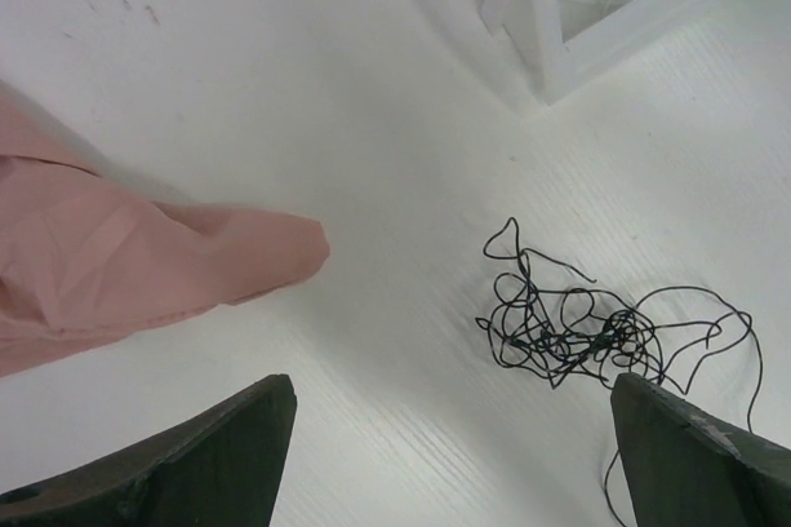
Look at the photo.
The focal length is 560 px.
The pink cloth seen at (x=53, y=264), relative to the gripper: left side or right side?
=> left
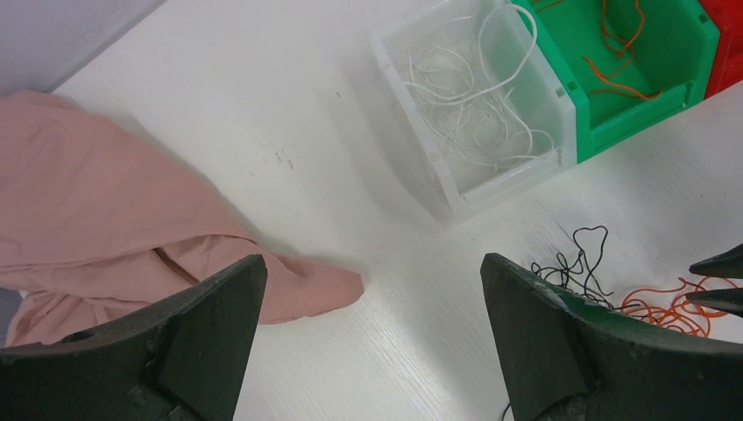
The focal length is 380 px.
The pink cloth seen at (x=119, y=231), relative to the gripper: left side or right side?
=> left
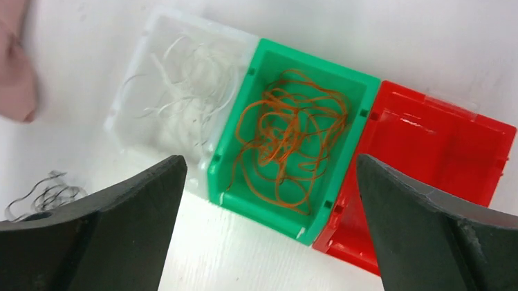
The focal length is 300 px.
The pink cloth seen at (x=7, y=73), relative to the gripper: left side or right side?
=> left
